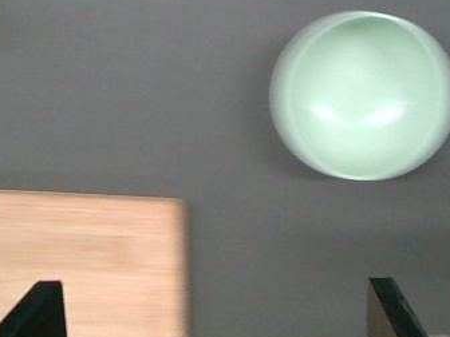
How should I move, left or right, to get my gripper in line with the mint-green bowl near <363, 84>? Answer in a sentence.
That's right.
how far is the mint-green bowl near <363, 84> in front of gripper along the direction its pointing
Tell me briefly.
11.8 in forward.
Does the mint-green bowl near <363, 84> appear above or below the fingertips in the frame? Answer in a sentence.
The mint-green bowl near <363, 84> appears above the fingertips in the frame.
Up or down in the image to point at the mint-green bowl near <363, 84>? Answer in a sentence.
I'd say up.
